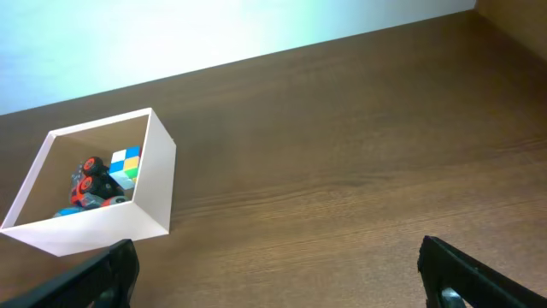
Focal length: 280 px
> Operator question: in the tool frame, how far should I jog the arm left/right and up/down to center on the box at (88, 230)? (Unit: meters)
left: 0.258 m, then down: 0.188 m
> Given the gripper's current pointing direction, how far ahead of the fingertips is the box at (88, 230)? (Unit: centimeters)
23.2 cm
